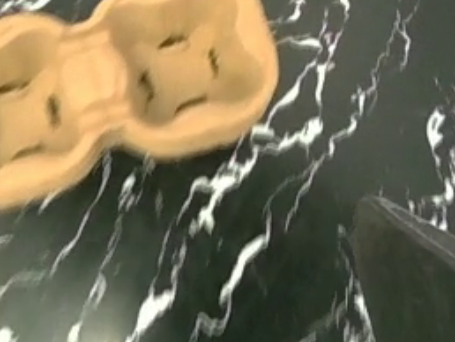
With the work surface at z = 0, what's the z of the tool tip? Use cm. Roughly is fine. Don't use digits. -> thirty-two centimetres
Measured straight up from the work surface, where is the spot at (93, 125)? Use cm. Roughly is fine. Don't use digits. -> seven centimetres
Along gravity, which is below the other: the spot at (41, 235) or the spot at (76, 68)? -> the spot at (41, 235)
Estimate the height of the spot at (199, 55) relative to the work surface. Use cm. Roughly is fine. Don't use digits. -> four centimetres
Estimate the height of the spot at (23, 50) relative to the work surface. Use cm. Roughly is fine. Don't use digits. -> six centimetres
